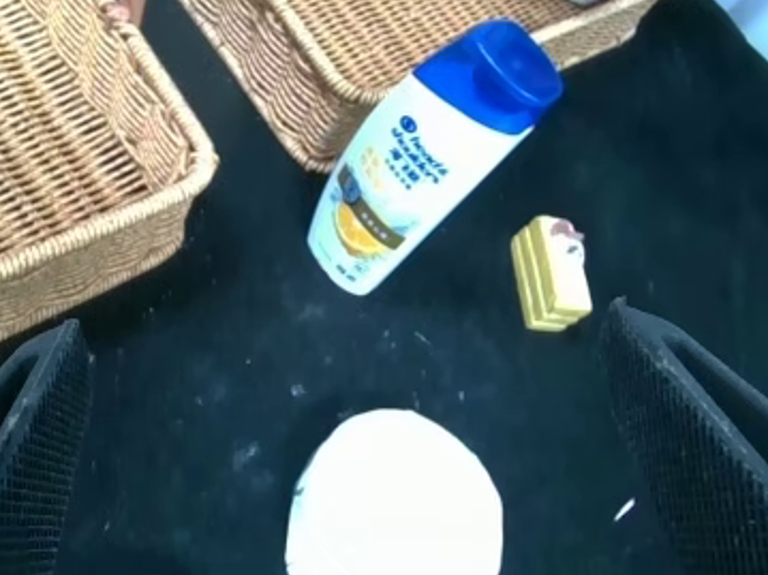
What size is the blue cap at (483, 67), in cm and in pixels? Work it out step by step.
Physical span ≈ 4.5 cm
Endpoints: (456, 40), (535, 119)
Apparent span = √((535 - 456)² + (119 - 40)²) = 112 px
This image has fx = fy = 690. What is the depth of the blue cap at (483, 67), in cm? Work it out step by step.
Depth = focal length × physical span / apparent span = 690 × 4.5 / 112 = 27.7 cm
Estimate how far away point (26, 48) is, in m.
0.38
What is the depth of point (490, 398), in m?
0.41
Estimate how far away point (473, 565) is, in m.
0.32
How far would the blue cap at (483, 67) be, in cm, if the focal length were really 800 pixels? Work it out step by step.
Depth = focal length × physical span / apparent span = 800 × 4.5 / 112 = 32.1 cm
